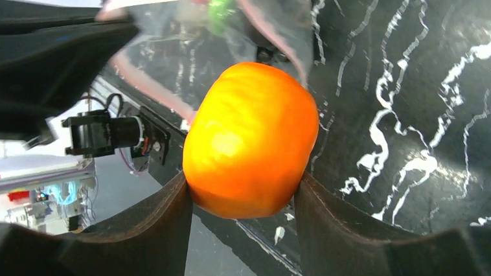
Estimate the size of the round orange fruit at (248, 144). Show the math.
Real span ≈ 7.2 cm
Opposite edges: (218, 216), (281, 70)
Span in the image = sqrt((281 - 218)^2 + (216 - 70)^2) = 159 px
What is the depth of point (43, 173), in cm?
74.1
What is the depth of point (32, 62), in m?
0.154
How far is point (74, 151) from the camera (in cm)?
46.8
